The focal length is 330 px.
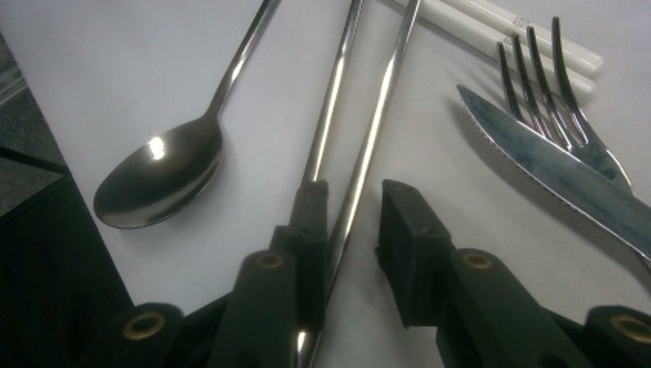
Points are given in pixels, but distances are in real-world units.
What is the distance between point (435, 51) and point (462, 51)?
10mm

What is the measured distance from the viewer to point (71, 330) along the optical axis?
172 mm

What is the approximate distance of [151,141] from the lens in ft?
0.408

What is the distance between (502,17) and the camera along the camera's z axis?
0.124 m

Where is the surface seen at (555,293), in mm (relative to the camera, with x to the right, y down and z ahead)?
(70, 33, 101)

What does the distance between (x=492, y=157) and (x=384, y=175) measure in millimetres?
37

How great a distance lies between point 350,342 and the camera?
0.340ft

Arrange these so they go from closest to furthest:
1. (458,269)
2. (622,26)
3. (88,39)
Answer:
(458,269) → (622,26) → (88,39)

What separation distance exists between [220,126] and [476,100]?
0.094 metres

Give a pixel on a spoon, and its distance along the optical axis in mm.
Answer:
(157, 174), 115 mm

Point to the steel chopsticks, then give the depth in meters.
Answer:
(369, 144), 0.120 meters

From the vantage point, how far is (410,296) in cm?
7.2

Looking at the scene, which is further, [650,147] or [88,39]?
[88,39]

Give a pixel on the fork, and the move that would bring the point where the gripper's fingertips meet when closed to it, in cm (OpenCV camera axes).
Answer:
[594, 154], offset (7.9, -1.6, -0.5)

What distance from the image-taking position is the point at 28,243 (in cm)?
21.9

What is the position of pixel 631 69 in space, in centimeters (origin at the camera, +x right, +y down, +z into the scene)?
(10.8, -4.0, 11.7)

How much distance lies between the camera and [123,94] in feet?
0.456

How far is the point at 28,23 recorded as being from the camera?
0.510ft

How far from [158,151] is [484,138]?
116 mm

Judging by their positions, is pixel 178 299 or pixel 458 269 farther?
pixel 178 299
